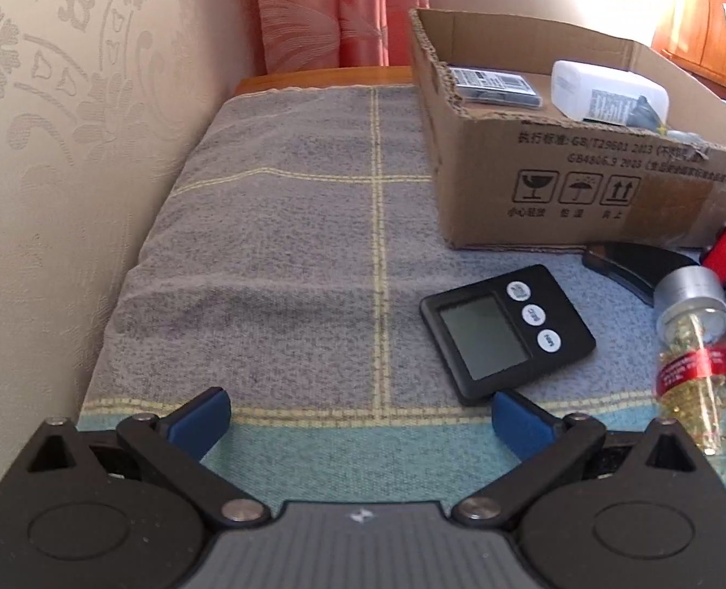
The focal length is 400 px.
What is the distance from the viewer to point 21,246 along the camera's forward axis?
131 millimetres

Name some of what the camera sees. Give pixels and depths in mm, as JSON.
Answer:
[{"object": "black digital timer", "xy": [508, 332], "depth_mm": 162}, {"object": "capsule bottle", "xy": [701, 360], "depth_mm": 114}, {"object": "flat pack", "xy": [493, 85], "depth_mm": 278}, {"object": "patterned wall", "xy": [41, 149], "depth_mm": 138}]

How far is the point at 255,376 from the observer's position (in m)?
0.16

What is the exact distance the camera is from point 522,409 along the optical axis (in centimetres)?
11.4

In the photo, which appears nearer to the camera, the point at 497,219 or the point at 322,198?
the point at 497,219

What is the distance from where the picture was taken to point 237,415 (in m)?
0.15

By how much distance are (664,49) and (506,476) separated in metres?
1.16

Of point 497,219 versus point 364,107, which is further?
point 364,107

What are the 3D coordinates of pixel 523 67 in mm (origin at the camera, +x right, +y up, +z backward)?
(160, 227, -334)

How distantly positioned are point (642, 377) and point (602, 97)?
0.661ft

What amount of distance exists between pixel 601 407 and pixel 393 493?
9.4cm

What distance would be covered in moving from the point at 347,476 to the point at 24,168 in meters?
0.19

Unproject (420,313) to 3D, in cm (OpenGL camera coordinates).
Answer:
(2.5, -0.8, -17.7)

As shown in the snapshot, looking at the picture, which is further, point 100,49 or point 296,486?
point 100,49

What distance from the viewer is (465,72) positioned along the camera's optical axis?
0.966 ft

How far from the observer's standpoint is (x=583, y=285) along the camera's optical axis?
18.3 cm

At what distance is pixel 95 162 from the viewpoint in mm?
182

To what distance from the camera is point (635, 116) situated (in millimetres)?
193
